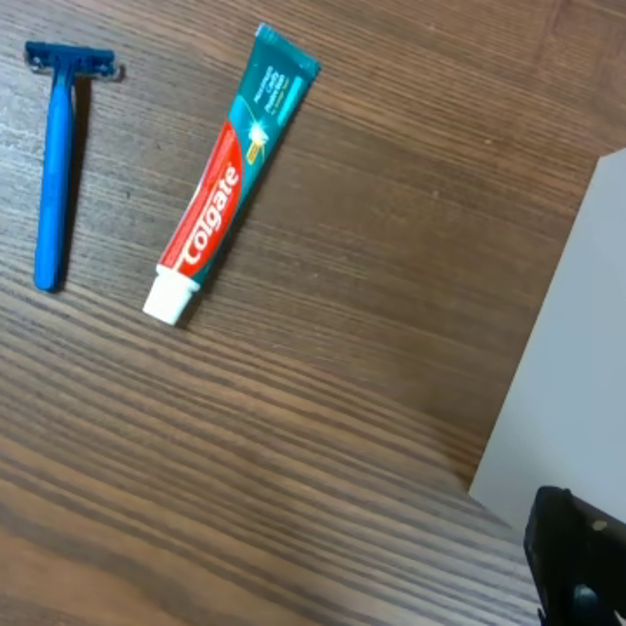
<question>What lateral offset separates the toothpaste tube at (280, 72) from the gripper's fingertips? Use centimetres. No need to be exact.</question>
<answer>1 cm to the right</answer>
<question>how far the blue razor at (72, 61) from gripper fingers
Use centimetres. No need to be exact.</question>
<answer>24 cm</answer>
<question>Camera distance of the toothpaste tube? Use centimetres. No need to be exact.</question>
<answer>26 cm</answer>
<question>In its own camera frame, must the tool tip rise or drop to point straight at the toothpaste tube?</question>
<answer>Up</answer>
